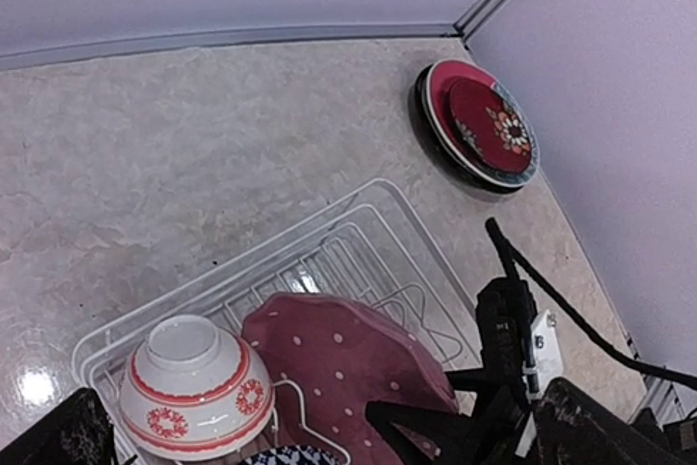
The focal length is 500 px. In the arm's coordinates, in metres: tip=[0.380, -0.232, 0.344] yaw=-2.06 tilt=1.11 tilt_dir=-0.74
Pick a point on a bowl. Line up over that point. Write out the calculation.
Bowl: at (197, 395)
Going straight down, the gripper lands at: (151, 443)
Offset right in the image ≈ 0.024 m
Offset up in the image ≈ 0.032 m
Image right, in the arm's axes = (cos(yaw), sin(yaw)) = (cos(-2.06), sin(-2.06)) = (-0.470, -0.883)
Image up, in the arm's axes = (-sin(yaw), cos(yaw)) = (0.883, -0.470)
Move = offset right × image right + offset up × image up = 0.024 × (-0.470, -0.883) + 0.032 × (0.883, -0.470) = (0.017, -0.036) m
Target = tip + move = (0.380, -0.232) + (0.017, -0.036) = (0.397, -0.268) m
Distance to move = √(0.017² + (-0.036)²) = 0.040 m
Lined up before the move (within 0.02 m)? 0.040 ≥ 0.02, so no
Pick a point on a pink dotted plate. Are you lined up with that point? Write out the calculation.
Pink dotted plate: at (347, 353)
Going straight down, the gripper lands at: (151, 443)
Offset right in the image ≈ 0.113 m
Offset up in the image ≈ 0.064 m
Image right, in the arm's axes = (cos(yaw), sin(yaw)) = (cos(-2.06), sin(-2.06)) = (-0.470, -0.883)
Image up, in the arm's axes = (-sin(yaw), cos(yaw)) = (0.883, -0.470)
Move = offset right × image right + offset up × image up = 0.113 × (-0.470, -0.883) + 0.064 × (0.883, -0.470) = (0.003, -0.130) m
Target = tip + move = (0.380, -0.232) + (0.003, -0.130) = (0.383, -0.362) m
Distance to move = √(0.003² + (-0.130)²) = 0.130 m
Lined up (within 0.02 m)? 0.130 ≥ 0.02, so no
